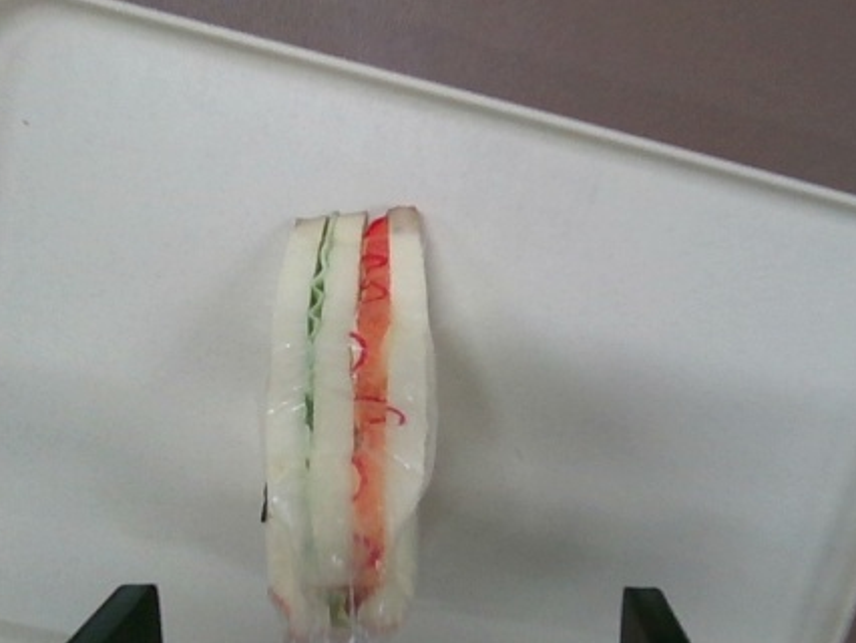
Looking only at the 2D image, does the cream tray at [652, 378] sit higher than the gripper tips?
yes
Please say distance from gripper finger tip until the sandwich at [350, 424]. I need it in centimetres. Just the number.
7.7
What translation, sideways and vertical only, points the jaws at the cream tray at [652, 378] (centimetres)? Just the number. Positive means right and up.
[8.9, 1.7]
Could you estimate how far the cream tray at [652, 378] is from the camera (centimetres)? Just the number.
30.4
